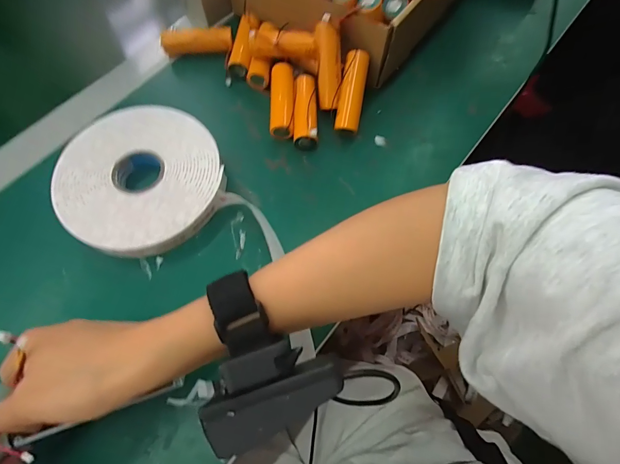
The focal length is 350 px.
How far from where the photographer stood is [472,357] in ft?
0.65

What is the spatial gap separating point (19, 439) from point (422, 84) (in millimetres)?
421

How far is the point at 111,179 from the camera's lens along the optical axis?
0.967 feet

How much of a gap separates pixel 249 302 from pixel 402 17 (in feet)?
0.88

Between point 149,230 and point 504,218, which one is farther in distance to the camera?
point 149,230

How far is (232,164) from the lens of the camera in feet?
1.05

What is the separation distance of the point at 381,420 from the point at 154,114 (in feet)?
1.30

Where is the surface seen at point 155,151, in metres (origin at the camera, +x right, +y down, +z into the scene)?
(-0.132, -0.069, 0.304)

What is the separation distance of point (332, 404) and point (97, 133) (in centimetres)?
37.3

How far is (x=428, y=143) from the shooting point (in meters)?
0.34

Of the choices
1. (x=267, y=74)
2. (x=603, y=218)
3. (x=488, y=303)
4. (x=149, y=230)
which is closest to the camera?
(x=603, y=218)

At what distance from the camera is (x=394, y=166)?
326mm

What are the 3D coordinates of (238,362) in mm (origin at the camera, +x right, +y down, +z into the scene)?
(-34, 61, 165)

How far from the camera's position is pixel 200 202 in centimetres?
28.8

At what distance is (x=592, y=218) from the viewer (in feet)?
0.47

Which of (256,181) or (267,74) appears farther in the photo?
(267,74)

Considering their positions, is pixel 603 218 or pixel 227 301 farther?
pixel 227 301

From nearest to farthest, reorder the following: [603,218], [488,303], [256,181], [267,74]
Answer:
[603,218] < [488,303] < [256,181] < [267,74]

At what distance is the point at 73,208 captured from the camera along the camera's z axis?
0.932 feet

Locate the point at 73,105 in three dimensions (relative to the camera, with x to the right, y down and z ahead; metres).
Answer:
(-0.240, -0.129, 0.361)

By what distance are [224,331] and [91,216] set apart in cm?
18.0

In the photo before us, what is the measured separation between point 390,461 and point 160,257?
0.950ft

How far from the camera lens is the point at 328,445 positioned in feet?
1.29
